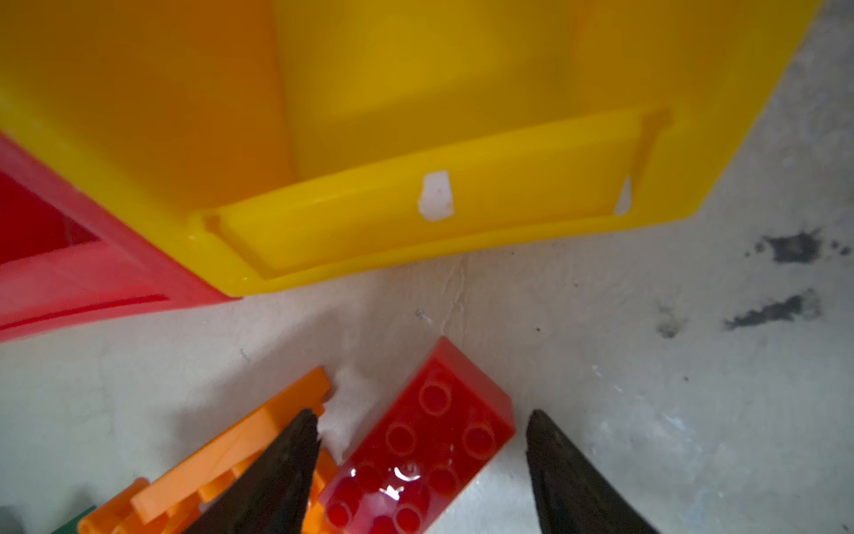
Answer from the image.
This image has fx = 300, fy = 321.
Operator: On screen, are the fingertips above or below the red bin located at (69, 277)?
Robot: below
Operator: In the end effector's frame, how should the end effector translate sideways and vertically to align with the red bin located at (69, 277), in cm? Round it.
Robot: 10 centimetres left; 5 centimetres up
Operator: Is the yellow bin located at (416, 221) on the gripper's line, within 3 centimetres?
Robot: nope
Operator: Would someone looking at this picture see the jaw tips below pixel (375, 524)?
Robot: nope
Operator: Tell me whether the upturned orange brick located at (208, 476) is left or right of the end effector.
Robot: left
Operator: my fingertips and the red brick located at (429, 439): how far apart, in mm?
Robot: about 4 millimetres
